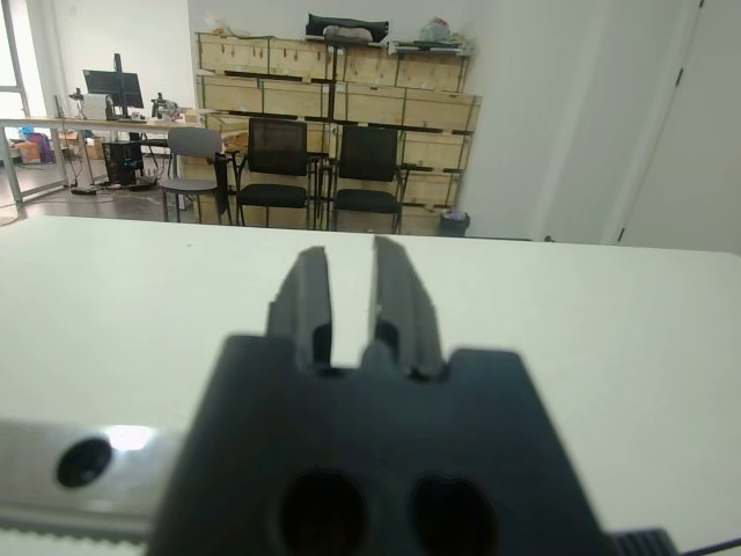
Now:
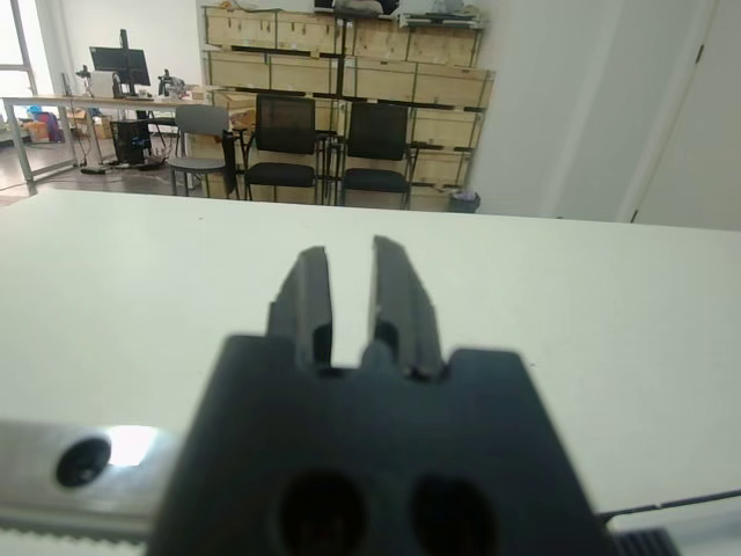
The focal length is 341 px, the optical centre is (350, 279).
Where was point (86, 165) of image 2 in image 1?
[77, 185]
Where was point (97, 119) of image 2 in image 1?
[90, 140]
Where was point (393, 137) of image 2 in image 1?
[383, 159]
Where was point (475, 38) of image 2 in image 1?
[461, 65]
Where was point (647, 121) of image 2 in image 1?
[630, 142]
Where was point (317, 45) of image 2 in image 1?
[309, 71]
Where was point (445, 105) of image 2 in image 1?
[433, 129]
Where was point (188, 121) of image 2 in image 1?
[180, 143]
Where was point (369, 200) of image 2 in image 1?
[361, 220]
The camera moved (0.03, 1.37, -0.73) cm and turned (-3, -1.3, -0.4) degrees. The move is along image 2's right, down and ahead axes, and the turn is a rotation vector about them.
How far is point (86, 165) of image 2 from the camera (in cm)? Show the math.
In image 1: (77, 185)
Lens distortion: small
With the camera's turn undone = (77, 185) rotated by (3, 1.3, 0.4) degrees = (86, 165)
Shift in x = 86 − 86 = 0 px, too small to triangulate
Estimated depth ≈ 333.5 cm
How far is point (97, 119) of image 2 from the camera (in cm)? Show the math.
In image 1: (90, 140)
Lens distortion: small
With the camera's turn undone = (90, 140) rotated by (3, 1.3, 0.4) degrees = (97, 119)
Shift in x = 97 − 97 = 0 px, too small to triangulate
Estimated depth ≈ 348.7 cm
